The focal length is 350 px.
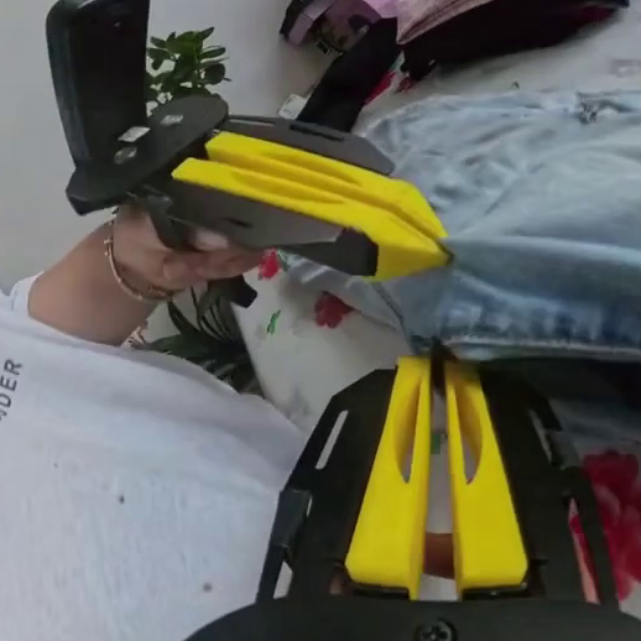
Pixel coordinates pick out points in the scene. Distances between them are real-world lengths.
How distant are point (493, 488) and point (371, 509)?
27 millimetres

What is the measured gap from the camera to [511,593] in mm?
44

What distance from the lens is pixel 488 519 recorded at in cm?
5.6

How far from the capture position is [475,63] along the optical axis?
49.2 centimetres

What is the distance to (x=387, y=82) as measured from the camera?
0.763 meters

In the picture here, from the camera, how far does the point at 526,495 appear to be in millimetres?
58

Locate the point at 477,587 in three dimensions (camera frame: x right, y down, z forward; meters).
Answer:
(0.026, 0.049, 0.047)

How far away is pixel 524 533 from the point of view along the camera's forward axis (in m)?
0.052

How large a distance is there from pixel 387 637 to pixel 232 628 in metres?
0.026

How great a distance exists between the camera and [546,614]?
0.032 m

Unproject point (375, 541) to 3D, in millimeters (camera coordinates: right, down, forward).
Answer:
(9, 43, 59)

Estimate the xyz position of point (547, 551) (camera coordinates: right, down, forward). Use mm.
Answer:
(41, 44, 46)

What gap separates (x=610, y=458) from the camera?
0.127 meters

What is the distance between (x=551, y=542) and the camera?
4.7 centimetres
